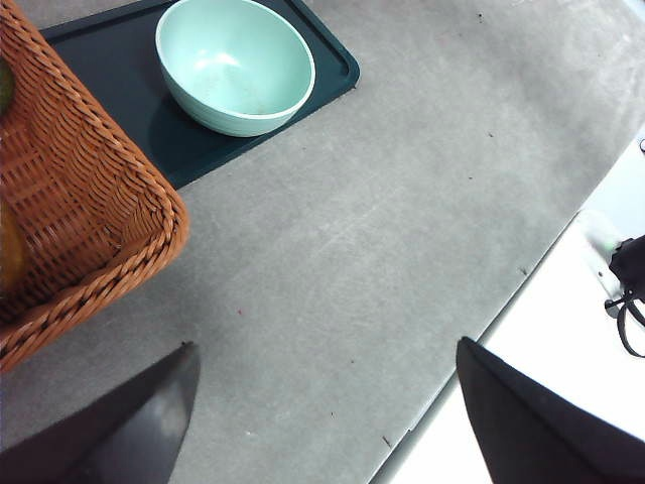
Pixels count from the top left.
Sweeping your eyes across from the left edge, would the wicker basket at pixel <104, 222> be seen after or before the midpoint?
Answer: Before.
Would the dark tray at pixel <108, 47> have to move rightward in the picture to reach its centre?
Answer: Yes.
